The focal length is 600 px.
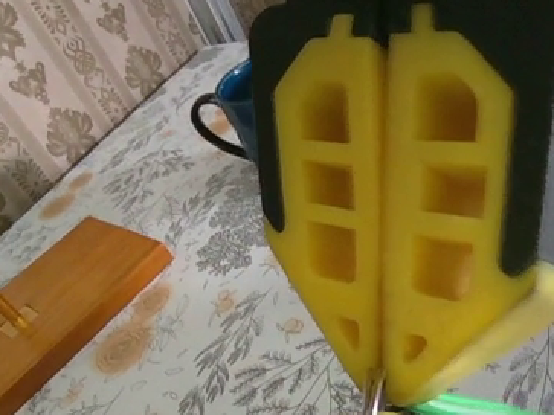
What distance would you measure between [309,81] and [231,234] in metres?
0.39

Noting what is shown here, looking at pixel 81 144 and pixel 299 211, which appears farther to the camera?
pixel 81 144

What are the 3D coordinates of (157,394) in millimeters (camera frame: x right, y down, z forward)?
(-73, 116, 375)

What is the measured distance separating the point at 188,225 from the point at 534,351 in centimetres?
31.1

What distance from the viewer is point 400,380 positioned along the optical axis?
94 millimetres

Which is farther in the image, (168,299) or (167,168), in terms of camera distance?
(167,168)

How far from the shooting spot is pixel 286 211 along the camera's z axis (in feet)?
0.35

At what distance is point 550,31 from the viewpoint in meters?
0.07

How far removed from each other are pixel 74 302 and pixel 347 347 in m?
0.40

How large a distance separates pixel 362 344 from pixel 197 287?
1.157ft

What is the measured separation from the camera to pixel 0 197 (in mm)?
661

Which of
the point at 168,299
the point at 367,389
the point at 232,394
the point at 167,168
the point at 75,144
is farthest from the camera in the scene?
the point at 75,144

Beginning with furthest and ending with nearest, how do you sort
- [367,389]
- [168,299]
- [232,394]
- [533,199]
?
[168,299]
[232,394]
[367,389]
[533,199]

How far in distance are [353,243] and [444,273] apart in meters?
0.02

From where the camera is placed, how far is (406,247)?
0.294 ft

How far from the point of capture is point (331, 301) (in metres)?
0.10

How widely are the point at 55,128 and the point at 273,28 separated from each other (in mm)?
659

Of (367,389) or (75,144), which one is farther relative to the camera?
(75,144)

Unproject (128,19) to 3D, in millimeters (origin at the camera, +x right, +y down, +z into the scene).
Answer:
(-184, -237, 787)

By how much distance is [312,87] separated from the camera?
0.319 ft

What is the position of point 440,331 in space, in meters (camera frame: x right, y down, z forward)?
(0.025, 0.019, 0.088)

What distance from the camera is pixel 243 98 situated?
0.50 metres

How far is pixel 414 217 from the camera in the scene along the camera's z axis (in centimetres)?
8.8
